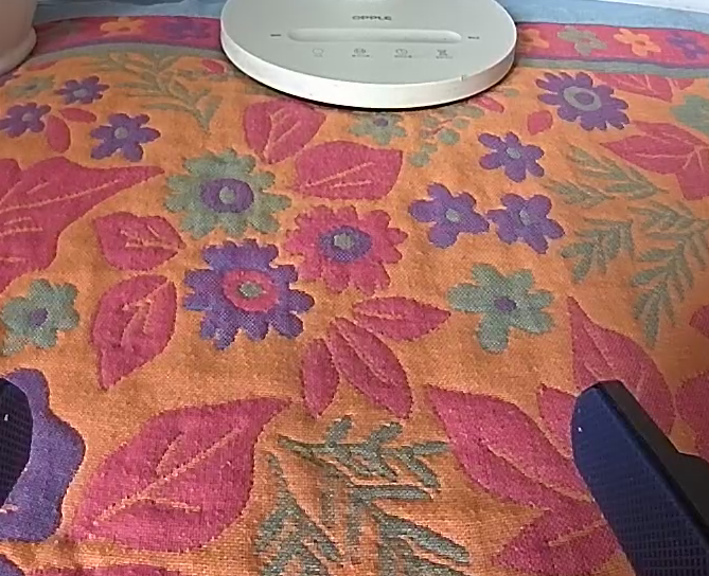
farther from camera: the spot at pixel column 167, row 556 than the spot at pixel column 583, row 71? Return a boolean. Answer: False
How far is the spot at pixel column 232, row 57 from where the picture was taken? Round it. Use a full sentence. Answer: The depth at the spot at pixel column 232, row 57 is 29 centimeters.
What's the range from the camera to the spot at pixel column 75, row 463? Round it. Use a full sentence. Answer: The distance between the lens and the spot at pixel column 75, row 463 is 15 centimeters.
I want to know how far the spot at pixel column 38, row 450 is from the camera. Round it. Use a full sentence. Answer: The spot at pixel column 38, row 450 sits 15 centimeters from the camera.
